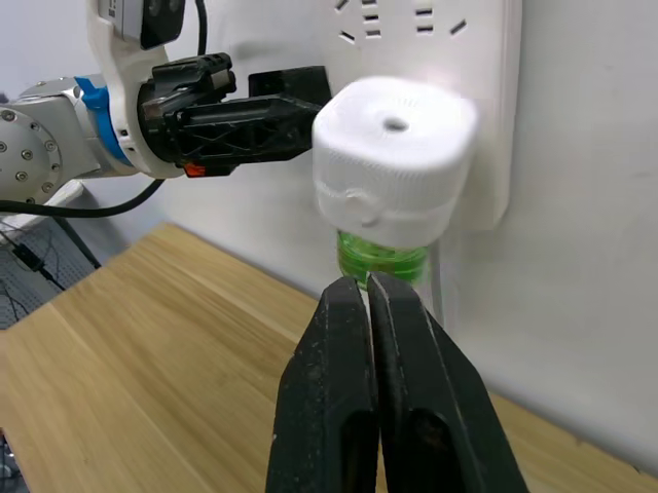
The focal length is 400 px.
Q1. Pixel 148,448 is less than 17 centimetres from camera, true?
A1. no

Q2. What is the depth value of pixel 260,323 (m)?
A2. 0.428 metres

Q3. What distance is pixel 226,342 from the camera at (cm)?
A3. 41.8 centimetres

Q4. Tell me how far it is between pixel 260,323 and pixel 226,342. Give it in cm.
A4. 4.0 centimetres

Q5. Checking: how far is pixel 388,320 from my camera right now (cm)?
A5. 7.4 centimetres

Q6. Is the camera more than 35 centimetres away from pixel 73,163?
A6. no

